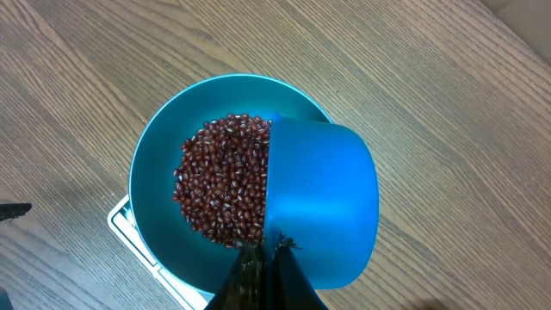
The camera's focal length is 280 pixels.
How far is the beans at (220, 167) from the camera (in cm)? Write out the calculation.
Real size ≈ 11.6 cm
Edge pixels: (215, 242), (224, 118)
Size in the image = √((224 - 215)² + (242 - 118)²) = 124 px
Distance = focal length × real size / size in the image = 280 × 11.6 / 124 = 26.2 cm
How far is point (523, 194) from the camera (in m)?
0.312
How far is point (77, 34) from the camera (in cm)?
31.8
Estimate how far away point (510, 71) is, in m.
0.321
